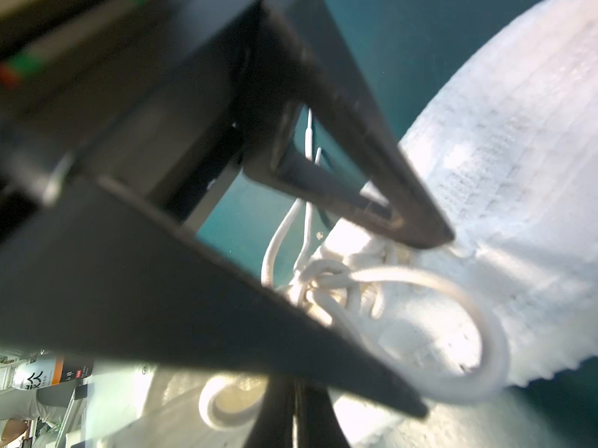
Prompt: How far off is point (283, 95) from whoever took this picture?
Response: 65 millimetres

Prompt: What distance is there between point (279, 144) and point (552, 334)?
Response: 101 millimetres

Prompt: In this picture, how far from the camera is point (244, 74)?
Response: 68 millimetres

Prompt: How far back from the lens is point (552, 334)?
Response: 82 millimetres

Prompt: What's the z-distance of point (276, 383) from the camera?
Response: 72 millimetres

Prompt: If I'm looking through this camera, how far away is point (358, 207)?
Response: 87 millimetres

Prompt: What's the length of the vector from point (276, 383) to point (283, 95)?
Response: 73 millimetres

